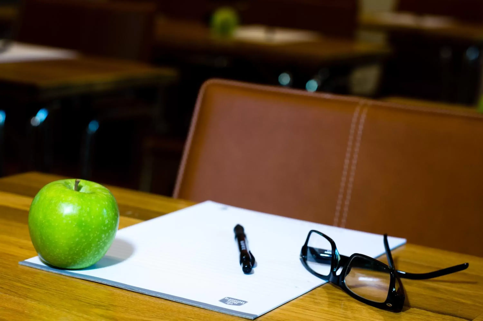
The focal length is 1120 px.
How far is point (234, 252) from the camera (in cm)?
98.9
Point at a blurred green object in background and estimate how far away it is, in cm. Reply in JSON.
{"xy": [224, 21], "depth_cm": 316.9}
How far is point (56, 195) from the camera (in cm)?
89.9
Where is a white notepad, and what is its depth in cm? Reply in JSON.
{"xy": [214, 259], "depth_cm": 96.6}
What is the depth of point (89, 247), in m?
0.90
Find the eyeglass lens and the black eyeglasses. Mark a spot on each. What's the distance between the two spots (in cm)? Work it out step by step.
Eyeglass lens: at (368, 279), depth ~ 95.2 cm
Black eyeglasses: at (362, 272), depth ~ 96.7 cm
Gap across the image ~ 0.6 cm
Depth gap = 96.7 - 95.2 = 1.5 cm
Distance = sqrt(gap across the image**2 + depth gap**2) = sqrt(0.6**2 + 1.5**2) = 1.6 cm
